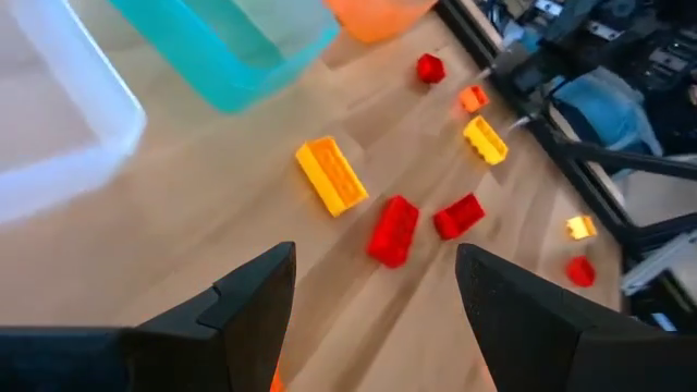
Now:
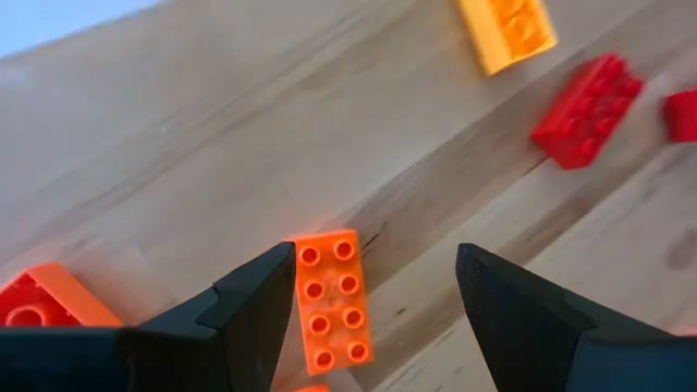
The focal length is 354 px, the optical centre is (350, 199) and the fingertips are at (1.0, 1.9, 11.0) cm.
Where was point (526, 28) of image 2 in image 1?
[349, 187]
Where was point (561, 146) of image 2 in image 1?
[386, 254]
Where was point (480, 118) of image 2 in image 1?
[335, 243]
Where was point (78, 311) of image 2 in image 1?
out of view
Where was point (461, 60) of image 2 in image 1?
[314, 210]
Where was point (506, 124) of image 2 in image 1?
[351, 246]
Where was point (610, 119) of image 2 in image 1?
[408, 233]
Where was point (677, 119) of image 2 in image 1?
[442, 227]
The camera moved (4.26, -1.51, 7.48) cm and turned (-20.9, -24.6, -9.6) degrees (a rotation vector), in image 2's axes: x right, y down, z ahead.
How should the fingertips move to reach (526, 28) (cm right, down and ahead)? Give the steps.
Match in image 1: (349, 187)
Lens distortion: small, but the shift is too small to rely on once the turn is undone
Depth by eye ≈ 18.8 cm
Right of the camera ≈ 9.5 cm
Down from the camera ≈ -9.2 cm
From the fingertips = (right, down, depth) - fingertips = (9.5, -9.2, 18.8) - (1.0, 1.9, 11.0) = (8.5, -11.1, 7.8) cm
Would closing now pinch that exact spot? no
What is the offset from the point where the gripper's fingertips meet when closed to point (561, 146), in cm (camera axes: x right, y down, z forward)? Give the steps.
Match in image 1: (386, 254)
Lens distortion: small
Corrected for the turn = (386, 254) rotated by (20.9, 24.6, 9.6) degrees = (560, 141)
Parallax in y = 141 - 146 = -5 px, too small to triangulate
Depth by eye ≈ 20.0 cm
Right of the camera = (x - centre x) · depth / focal length = (561 - 350) · 20.0 / 354 = 11.9 cm
Down from the camera = (y - centre y) · depth / focal length = (146 - 199) · 20.0 / 354 = -3.0 cm
From the fingertips = (right, down, depth) - fingertips = (11.9, -3.0, 20.0) - (1.0, 1.9, 11.0) = (10.9, -4.9, 9.0) cm
Would closing now pinch that exact spot? no
